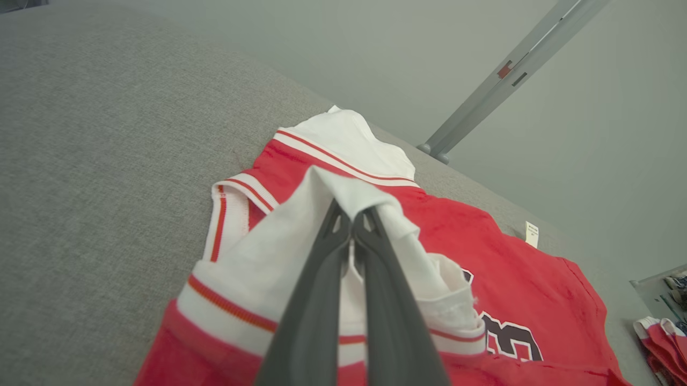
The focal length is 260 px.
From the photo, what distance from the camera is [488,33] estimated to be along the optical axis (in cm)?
50.6

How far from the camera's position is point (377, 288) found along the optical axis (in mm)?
68

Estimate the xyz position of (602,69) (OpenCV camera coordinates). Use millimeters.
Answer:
(541, -240, 517)

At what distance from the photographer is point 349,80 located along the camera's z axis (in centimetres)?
60.3

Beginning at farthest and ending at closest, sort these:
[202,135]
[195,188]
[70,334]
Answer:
[202,135]
[195,188]
[70,334]

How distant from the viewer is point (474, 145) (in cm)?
68.1

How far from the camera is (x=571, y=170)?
0.69 metres

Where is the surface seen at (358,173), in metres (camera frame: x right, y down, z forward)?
(0.015, -0.010, 0.250)

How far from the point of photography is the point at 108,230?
0.453 feet

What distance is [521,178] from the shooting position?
72.9 centimetres

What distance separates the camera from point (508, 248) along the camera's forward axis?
0.28 meters

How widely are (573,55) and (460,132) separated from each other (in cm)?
26.4

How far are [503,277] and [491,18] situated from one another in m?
0.49

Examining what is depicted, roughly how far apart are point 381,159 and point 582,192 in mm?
785

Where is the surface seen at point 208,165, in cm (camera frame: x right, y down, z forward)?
(-9.9, -1.4, 19.1)

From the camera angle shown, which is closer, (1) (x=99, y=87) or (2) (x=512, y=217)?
(1) (x=99, y=87)

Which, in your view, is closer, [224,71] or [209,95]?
[209,95]

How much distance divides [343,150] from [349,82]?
0.40 m

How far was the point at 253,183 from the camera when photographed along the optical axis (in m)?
0.18

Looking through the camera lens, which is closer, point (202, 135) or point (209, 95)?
point (202, 135)

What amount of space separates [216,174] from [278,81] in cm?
17.6

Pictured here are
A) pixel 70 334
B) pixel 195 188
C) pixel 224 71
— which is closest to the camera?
pixel 70 334

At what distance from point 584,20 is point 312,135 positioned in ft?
1.94
